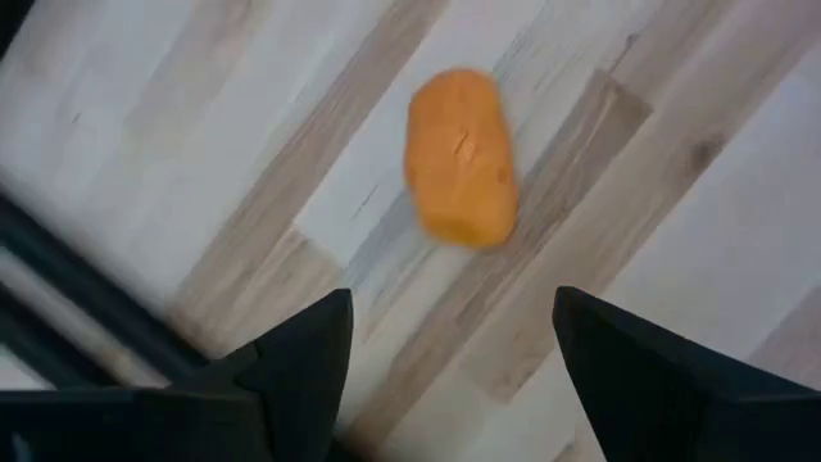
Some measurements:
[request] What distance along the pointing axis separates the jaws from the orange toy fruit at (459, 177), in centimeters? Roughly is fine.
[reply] 10 cm
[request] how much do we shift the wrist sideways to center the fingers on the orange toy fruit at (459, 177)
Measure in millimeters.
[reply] 11 mm to the right
